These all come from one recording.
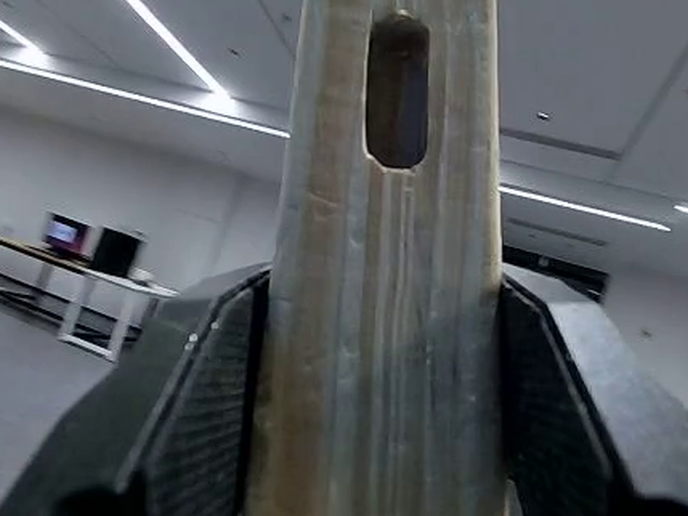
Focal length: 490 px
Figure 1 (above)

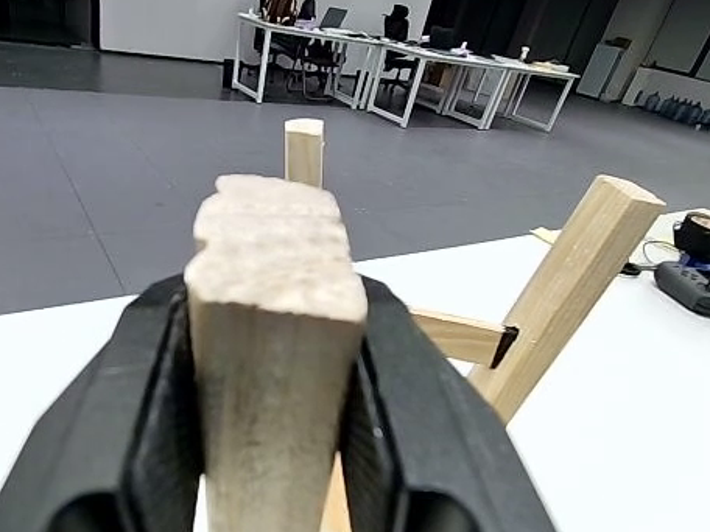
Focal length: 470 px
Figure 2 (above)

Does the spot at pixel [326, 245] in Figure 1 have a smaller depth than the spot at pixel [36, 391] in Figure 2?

Yes.

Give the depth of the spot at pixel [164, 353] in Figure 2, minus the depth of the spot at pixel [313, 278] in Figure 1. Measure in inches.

-0.9

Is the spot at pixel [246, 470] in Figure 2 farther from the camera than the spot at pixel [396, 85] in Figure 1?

No.

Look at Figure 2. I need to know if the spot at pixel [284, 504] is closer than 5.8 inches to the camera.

Yes.

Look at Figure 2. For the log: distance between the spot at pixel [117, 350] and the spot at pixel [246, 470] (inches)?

1.2

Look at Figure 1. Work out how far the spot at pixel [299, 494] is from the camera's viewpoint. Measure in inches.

3.0

